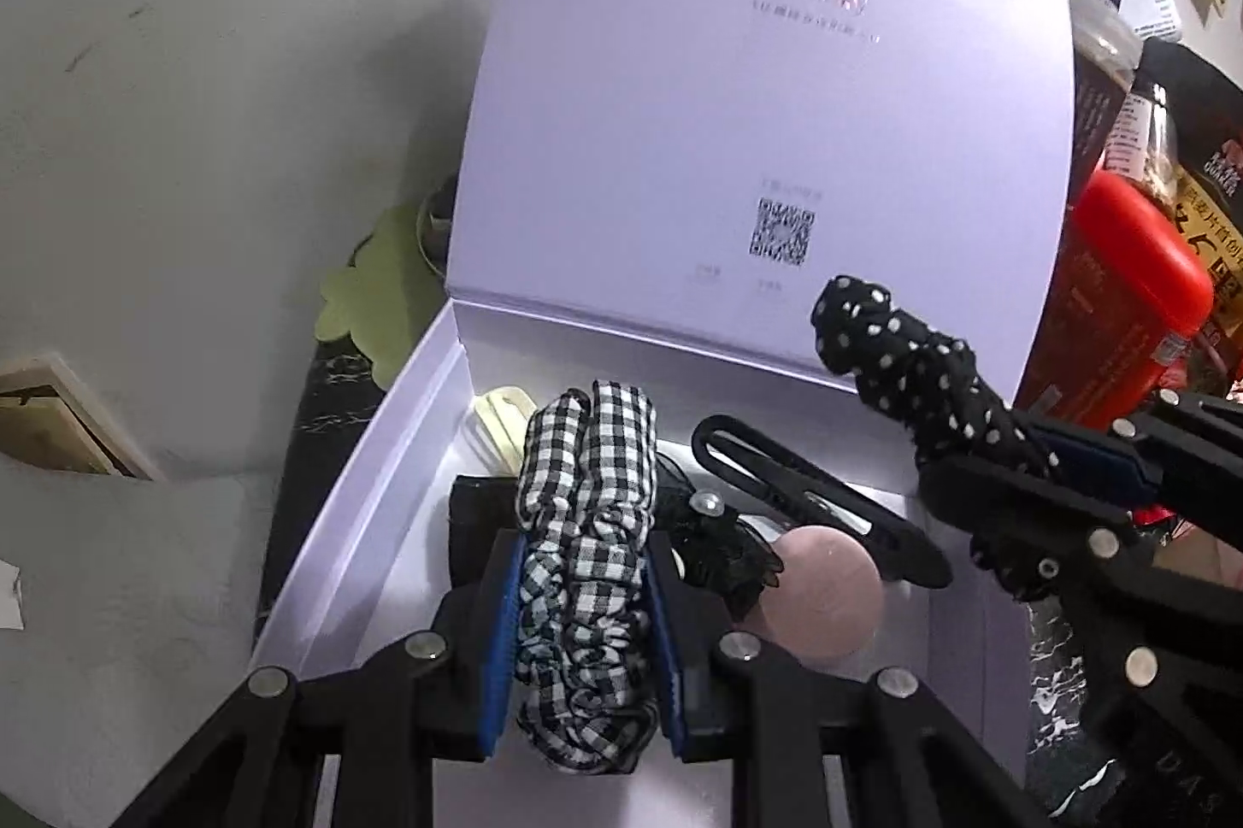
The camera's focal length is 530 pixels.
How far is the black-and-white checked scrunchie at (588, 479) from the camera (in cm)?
11.1
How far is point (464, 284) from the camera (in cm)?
18.6
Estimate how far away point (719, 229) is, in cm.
16.1
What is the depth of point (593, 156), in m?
0.161
